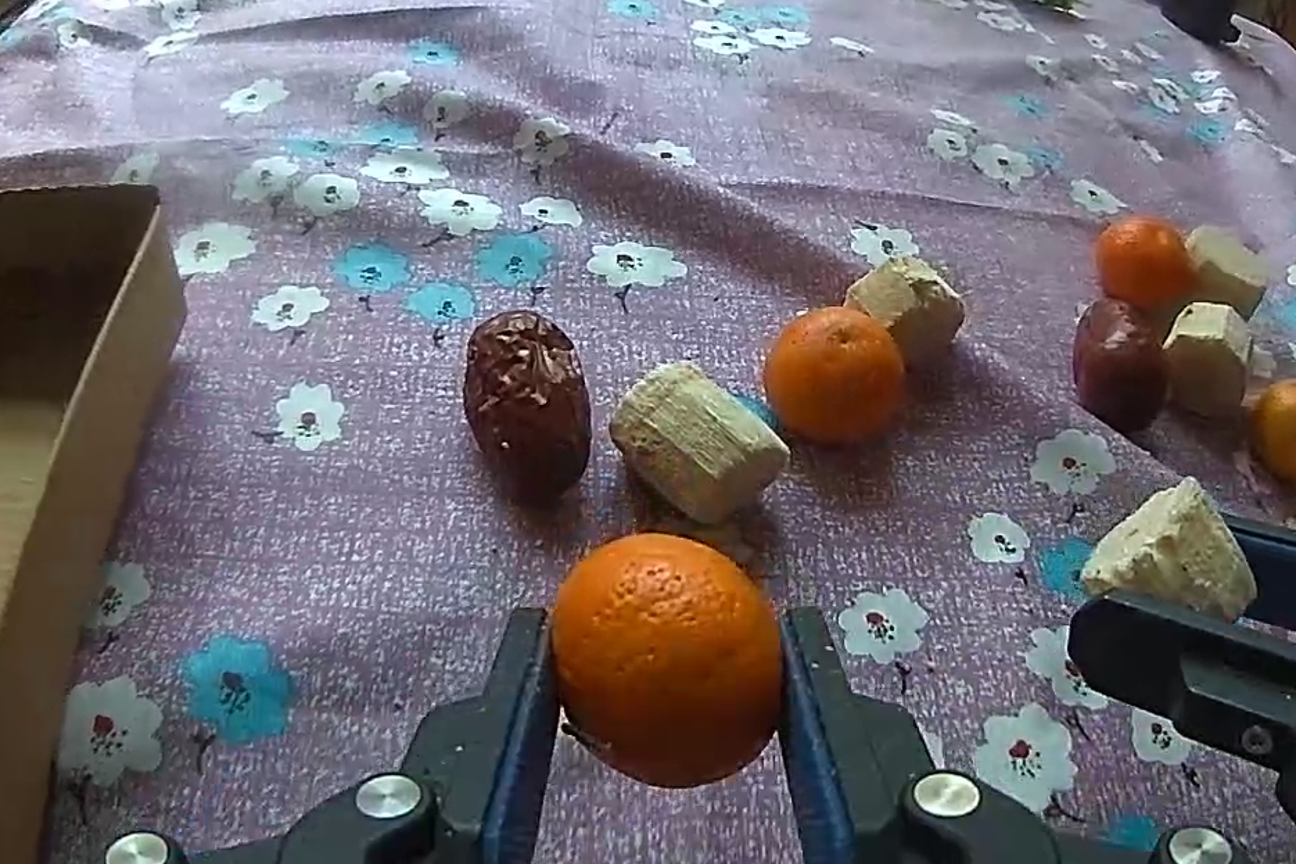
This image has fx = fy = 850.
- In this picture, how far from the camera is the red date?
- approx. 180 mm
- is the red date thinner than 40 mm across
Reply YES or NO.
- YES
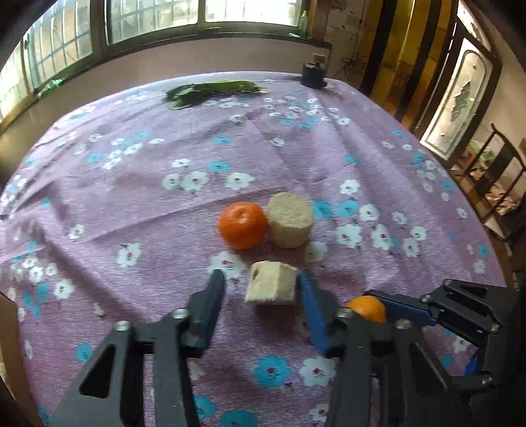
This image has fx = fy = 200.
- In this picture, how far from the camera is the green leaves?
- approx. 307 mm
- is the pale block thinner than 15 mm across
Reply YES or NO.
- NO
